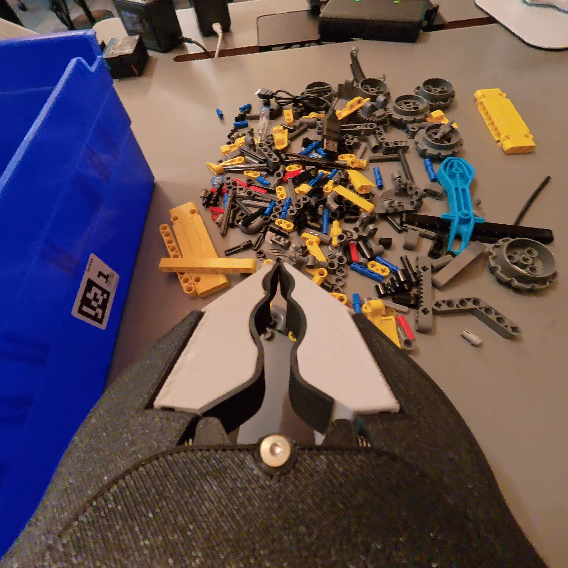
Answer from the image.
From where the camera is, is the blue bin located at (57, 188) the more distant one compared to the black-and-white marker sticker located at (95, 292)?
Answer: nope
From where the camera is, is the spot at pixel (23, 48) the more distant one compared to the spot at pixel (36, 465)?
Answer: yep
From where the camera is, is the spot at pixel (398, 548) the more distant one compared to the spot at pixel (14, 417)?
Answer: nope
From where the camera is, is the spot at pixel (267, 149) the more distant one compared to the spot at pixel (108, 164)?
Answer: yep
Please report the distance between the lens and the spot at pixel (212, 237). (Unit: mm) Leave out the unit.
Answer: 211
What is the true 3D distance from the blue bin located at (57, 188) to the black-and-white marker sticker located at (95, 292)? (Unit: mm) Leave out the unit.
Answer: 60
